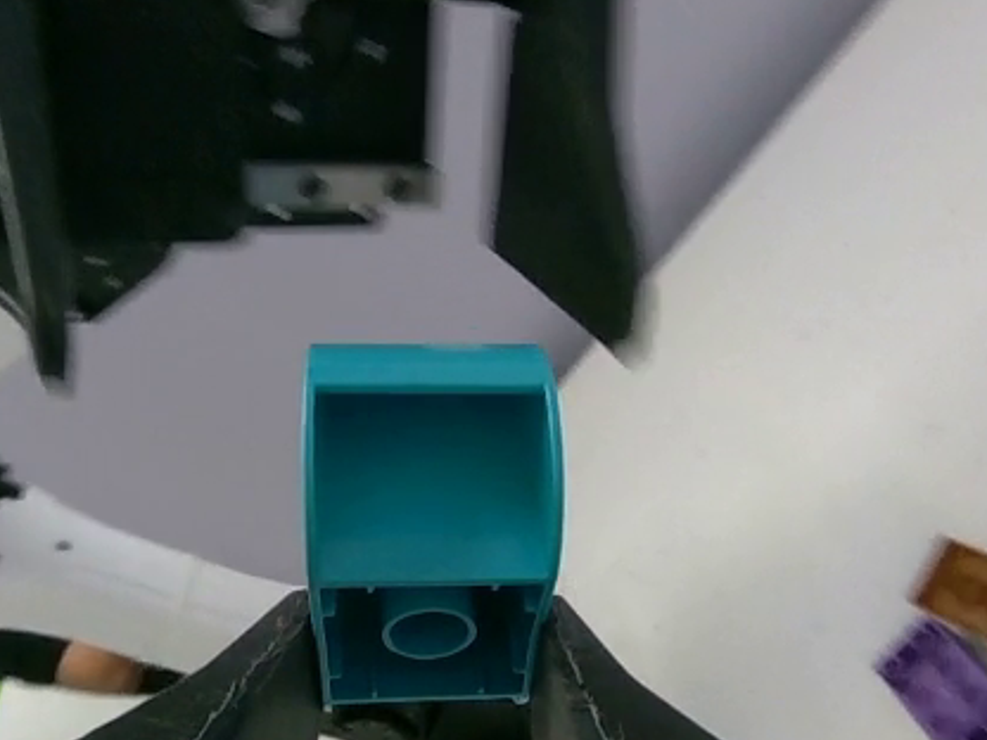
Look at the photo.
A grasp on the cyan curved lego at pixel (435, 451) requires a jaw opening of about 0.03 m.
